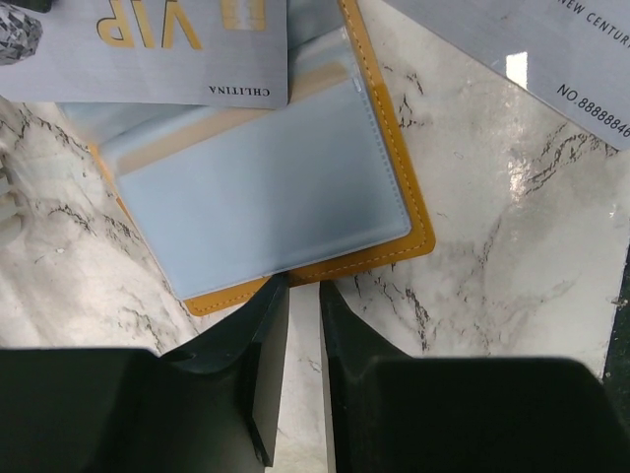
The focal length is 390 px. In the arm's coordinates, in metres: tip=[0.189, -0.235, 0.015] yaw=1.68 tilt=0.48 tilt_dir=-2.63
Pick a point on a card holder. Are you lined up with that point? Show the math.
Card holder: at (237, 197)
Going straight down, the gripper lands at: (302, 286)
Offset right in the picture ≈ -0.020 m
Offset up in the picture ≈ 0.038 m
Picture right, in the arm's axes = (cos(yaw), sin(yaw)) = (cos(1.68), sin(1.68)) = (-0.109, 0.994)
Picture up, in the arm's axes = (-sin(yaw), cos(yaw)) = (-0.994, -0.109)
Move = offset right * picture right + offset up * picture up = -0.020 * (-0.109, 0.994) + 0.038 * (-0.994, -0.109) = (-0.036, -0.024) m
Goal = tip + move = (0.189, -0.235) + (-0.036, -0.024) = (0.153, -0.259) m
Distance to move = sqrt((-0.036)^2 + (-0.024)^2) = 0.043 m
Lined up (within 0.02 m)? 0.043 >= 0.02, so no
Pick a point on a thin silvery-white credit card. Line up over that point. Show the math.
Thin silvery-white credit card: at (215, 53)
Going straight down, the gripper lands at: (302, 286)
Offset right in the picture ≈ -0.020 m
Offset up in the picture ≈ 0.083 m
Picture right, in the arm's axes = (cos(yaw), sin(yaw)) = (cos(1.68), sin(1.68)) = (-0.109, 0.994)
Picture up, in the arm's axes = (-sin(yaw), cos(yaw)) = (-0.994, -0.109)
Move = offset right * picture right + offset up * picture up = -0.020 * (-0.109, 0.994) + 0.083 * (-0.994, -0.109) = (-0.080, -0.029) m
Goal = tip + move = (0.189, -0.235) + (-0.080, -0.029) = (0.109, -0.264) m
Distance to move = sqrt((-0.080)^2 + (-0.029)^2) = 0.085 m
Lined up to begin with (within 0.02 m)? 0.085 >= 0.02, so no
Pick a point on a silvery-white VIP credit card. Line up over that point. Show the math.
Silvery-white VIP credit card: at (563, 49)
Going straight down, the gripper lands at: (302, 286)
Offset right in the picture ≈ 0.074 m
Offset up in the picture ≈ 0.083 m
Picture right, in the arm's axes = (cos(yaw), sin(yaw)) = (cos(1.68), sin(1.68)) = (-0.109, 0.994)
Picture up, in the arm's axes = (-sin(yaw), cos(yaw)) = (-0.994, -0.109)
Move = offset right * picture right + offset up * picture up = 0.074 * (-0.109, 0.994) + 0.083 * (-0.994, -0.109) = (-0.091, 0.065) m
Goal = tip + move = (0.189, -0.235) + (-0.091, 0.065) = (0.098, -0.170) m
Distance to move = sqrt((-0.091)^2 + 0.065^2) = 0.112 m
Lined up to begin with (within 0.02 m)? 0.112 >= 0.02, so no
